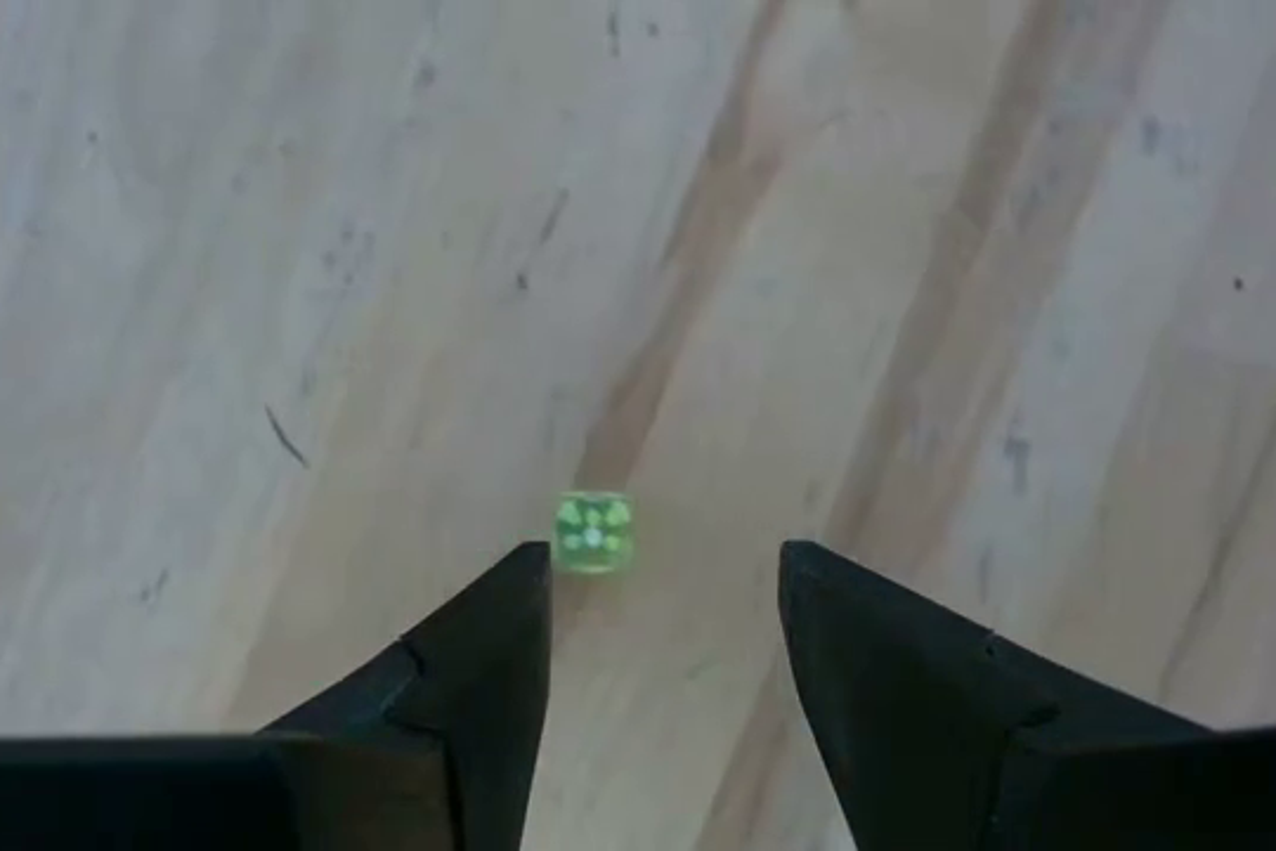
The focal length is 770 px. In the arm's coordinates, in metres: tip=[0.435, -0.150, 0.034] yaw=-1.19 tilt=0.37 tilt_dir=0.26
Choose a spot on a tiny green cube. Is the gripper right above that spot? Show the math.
Tiny green cube: at (589, 533)
Going straight down, the gripper lands at: (640, 537)
Error right in the picture ≈ -0.010 m
Error up in the picture ≈ 0.001 m
Picture right, in the arm's axes = (cos(yaw), sin(yaw)) = (cos(-1.19), sin(-1.19)) = (0.372, -0.928)
Picture up, in the arm's axes = (-sin(yaw), cos(yaw)) = (0.928, 0.372)
Move = error right * picture right + error up * picture up = -0.010 * (0.372, -0.928) + 0.001 * (0.928, 0.372) = (-0.003, 0.010) m
New position = tip + move = (0.435, -0.150) + (-0.003, 0.010) = (0.432, -0.140) m
Distance to move = sqrt((-0.003)^2 + 0.010^2) = 0.010 m
Lined up (within 0.02 m)? 0.010 < 0.02, so yes
